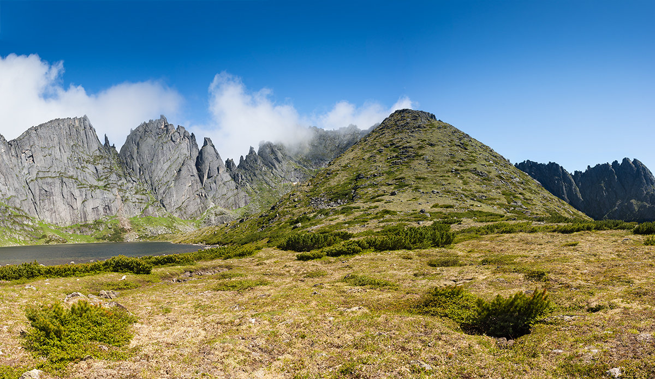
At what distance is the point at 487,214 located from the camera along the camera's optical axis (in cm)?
6103

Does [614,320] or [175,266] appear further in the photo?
[175,266]

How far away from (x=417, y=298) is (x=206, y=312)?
40.1ft

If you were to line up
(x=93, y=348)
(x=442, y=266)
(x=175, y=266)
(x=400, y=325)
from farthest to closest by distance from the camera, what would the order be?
(x=175, y=266) → (x=442, y=266) → (x=400, y=325) → (x=93, y=348)

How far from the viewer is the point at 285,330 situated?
43.7 ft

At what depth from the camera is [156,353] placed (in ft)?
36.1

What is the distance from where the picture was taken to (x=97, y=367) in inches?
375

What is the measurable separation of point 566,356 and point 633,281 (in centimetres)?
1039

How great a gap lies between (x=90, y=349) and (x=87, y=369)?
140 cm

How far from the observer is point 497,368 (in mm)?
9391

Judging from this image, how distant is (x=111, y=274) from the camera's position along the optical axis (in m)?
27.1

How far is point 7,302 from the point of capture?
1467cm

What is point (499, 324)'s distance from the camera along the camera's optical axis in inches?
478

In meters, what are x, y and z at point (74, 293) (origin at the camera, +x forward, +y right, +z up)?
(17.89, -15.56, -6.41)

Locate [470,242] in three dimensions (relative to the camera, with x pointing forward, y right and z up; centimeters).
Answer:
(3691, 1811, -672)

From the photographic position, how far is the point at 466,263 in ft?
84.9

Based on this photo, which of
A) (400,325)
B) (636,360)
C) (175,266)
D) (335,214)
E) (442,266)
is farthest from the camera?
(335,214)

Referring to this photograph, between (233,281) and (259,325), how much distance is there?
11655mm

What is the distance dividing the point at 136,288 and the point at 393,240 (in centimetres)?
2822

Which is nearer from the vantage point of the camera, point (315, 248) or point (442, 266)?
point (442, 266)

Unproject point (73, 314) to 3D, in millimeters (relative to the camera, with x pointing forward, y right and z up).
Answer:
(12383, -10817, -5344)

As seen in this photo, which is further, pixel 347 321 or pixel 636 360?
pixel 347 321

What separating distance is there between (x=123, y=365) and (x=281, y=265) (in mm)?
23754
